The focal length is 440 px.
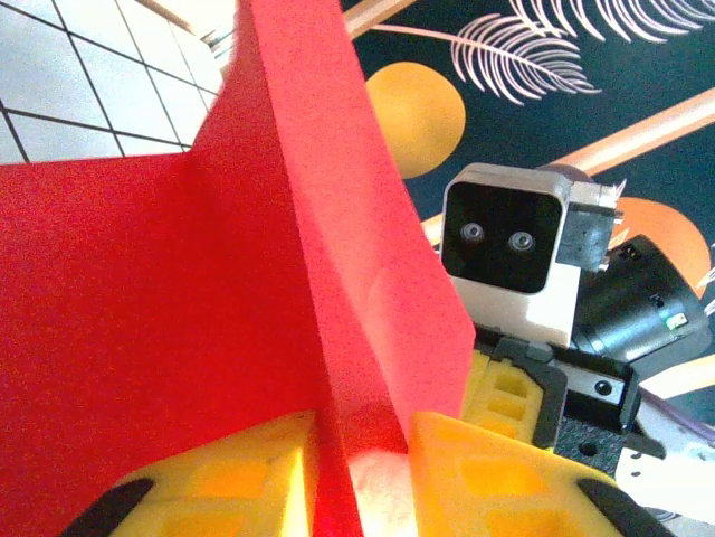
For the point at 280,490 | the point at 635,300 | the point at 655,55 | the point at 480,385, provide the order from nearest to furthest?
the point at 280,490 < the point at 480,385 < the point at 635,300 < the point at 655,55

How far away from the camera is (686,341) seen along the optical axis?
0.722 feet

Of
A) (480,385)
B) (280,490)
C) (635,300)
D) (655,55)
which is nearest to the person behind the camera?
(280,490)

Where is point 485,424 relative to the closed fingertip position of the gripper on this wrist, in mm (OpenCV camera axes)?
(38, 12, 39)

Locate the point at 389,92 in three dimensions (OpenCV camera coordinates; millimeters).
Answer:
(54, -283, 698)

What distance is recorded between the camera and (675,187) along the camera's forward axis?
1.994ft

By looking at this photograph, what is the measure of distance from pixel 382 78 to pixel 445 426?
70.1 cm

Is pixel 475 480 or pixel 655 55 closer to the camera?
pixel 475 480

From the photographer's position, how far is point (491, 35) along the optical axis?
25.73 inches

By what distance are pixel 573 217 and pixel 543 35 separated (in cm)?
61.3

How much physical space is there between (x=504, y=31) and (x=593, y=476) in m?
0.723

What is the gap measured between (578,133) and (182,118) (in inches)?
21.36

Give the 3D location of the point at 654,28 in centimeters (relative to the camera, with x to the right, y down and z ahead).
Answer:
(40.8, -33.1, 59.7)

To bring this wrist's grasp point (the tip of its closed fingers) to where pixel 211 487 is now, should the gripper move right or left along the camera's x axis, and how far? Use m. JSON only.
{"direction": "left", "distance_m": 0.024}

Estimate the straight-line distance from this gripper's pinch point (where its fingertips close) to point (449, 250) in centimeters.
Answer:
10.3

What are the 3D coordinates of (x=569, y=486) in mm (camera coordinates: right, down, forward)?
(30, 31, 62)

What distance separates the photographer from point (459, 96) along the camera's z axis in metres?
0.674

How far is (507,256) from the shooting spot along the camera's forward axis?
0.169 metres

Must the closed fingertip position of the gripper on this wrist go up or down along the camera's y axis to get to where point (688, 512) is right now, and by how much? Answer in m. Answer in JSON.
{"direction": "down", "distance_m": 0.122}

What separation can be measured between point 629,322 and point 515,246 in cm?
9.7

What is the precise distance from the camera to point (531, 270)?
0.547ft

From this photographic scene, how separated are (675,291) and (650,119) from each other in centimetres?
52.5

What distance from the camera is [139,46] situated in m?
0.505

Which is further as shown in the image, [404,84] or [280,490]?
[404,84]

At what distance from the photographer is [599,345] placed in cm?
22.2

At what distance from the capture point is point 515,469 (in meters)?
0.071

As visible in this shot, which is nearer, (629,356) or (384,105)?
(629,356)
